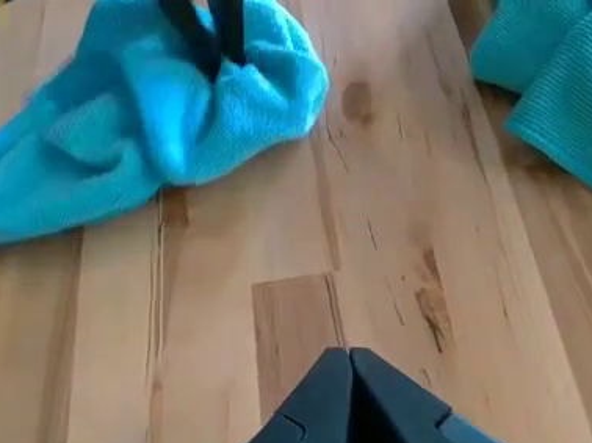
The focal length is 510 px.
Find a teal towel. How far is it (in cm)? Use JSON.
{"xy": [127, 127], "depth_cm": 25.1}
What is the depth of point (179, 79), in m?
0.25
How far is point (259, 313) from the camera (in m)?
0.24
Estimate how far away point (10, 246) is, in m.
0.27
